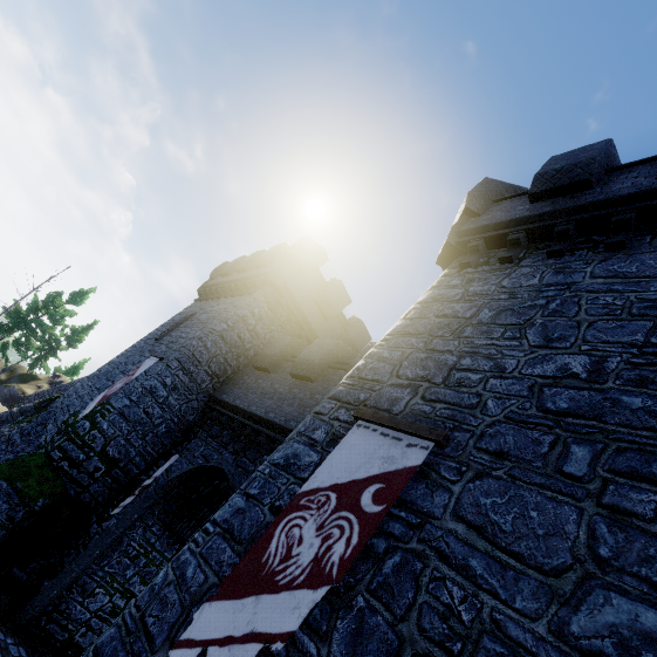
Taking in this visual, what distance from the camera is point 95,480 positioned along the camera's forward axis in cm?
1375

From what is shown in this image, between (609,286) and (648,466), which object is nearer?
(648,466)

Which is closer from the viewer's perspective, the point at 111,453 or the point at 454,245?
the point at 454,245

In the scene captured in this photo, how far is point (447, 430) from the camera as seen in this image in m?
5.22

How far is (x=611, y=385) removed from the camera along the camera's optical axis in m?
4.57

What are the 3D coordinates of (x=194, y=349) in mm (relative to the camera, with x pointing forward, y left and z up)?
(16043, 5754, -929)

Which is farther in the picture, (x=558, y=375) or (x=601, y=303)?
(x=601, y=303)

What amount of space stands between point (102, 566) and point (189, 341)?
8.69 meters

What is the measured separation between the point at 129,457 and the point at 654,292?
53.7 ft

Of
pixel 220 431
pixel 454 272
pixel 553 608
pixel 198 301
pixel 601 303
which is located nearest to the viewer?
pixel 553 608

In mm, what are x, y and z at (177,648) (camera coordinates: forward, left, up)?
(4283, 1769, -3741)

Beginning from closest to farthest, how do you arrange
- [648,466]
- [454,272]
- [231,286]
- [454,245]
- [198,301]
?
1. [648,466]
2. [454,272]
3. [454,245]
4. [231,286]
5. [198,301]

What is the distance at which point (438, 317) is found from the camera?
7929 millimetres

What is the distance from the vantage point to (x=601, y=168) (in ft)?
28.4

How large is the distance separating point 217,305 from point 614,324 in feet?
60.3

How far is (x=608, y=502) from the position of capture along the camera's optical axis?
353cm

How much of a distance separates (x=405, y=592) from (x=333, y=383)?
28.1 feet

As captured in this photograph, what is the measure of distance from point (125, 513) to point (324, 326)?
1170 cm

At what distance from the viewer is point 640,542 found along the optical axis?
3.17 metres

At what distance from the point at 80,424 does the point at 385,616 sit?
1460 cm

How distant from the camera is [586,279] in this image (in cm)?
661

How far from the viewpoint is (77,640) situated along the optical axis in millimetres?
11349

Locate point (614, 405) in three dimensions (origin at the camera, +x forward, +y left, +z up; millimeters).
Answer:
(4339, -3296, -899)
